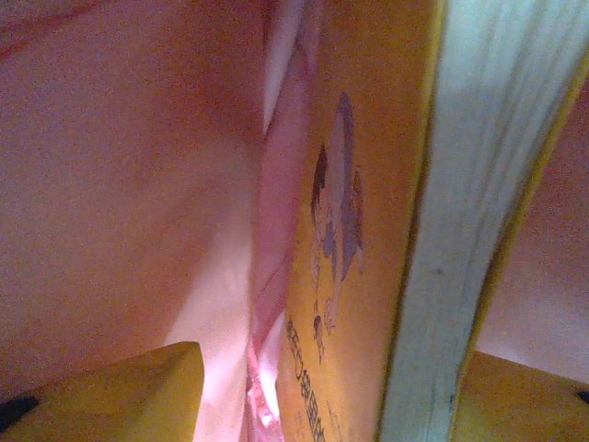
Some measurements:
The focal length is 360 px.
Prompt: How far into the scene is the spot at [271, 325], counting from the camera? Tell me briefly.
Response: Maybe 0.161 metres.

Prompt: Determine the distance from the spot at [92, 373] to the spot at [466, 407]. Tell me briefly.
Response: About 0.071 metres apart.

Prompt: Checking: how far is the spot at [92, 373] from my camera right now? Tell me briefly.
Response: Looks like 0.073 metres.

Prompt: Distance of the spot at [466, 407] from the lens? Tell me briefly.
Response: The spot at [466, 407] sits about 0.062 metres away.

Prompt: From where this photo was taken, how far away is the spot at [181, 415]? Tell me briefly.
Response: 0.080 metres from the camera.

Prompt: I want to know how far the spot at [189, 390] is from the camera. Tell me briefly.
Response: Roughly 0.084 metres.

